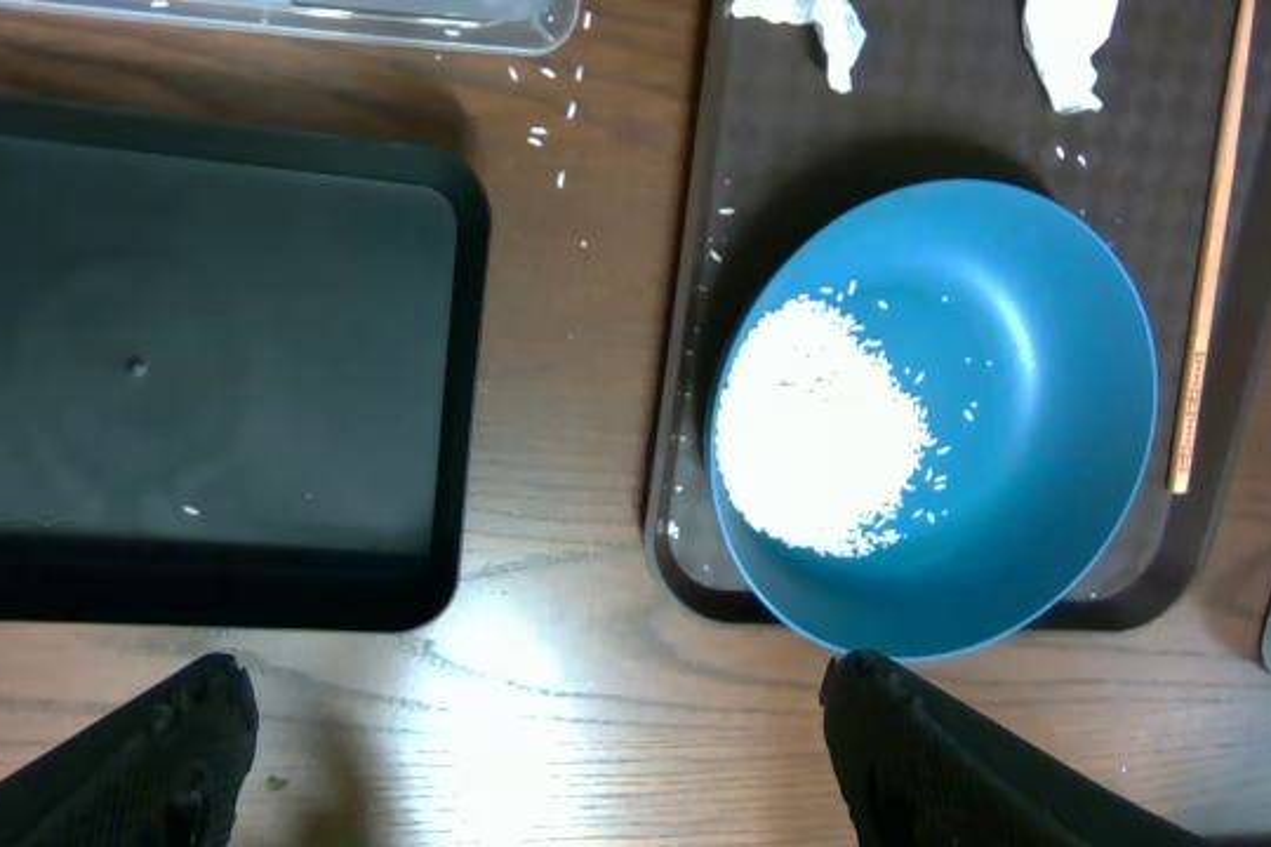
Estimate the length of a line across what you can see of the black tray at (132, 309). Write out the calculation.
True size ≈ 18.7 cm
Edge pixels: (118, 620), (132, 116)
Size in the image = √((132 − 118)² + (620 − 116)²) = 504 px
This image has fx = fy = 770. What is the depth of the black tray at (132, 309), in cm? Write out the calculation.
Distance from the camera = focal length × true size ÷ size in the image = 770 × 18.7 ÷ 504 = 28.6 cm
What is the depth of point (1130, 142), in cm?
34.9
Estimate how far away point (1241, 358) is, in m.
0.38
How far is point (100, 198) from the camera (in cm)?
28.7
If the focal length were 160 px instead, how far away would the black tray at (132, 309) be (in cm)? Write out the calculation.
Distance from the camera = focal length × true size ÷ size in the image = 160 × 18.7 ÷ 504 = 5.9 cm
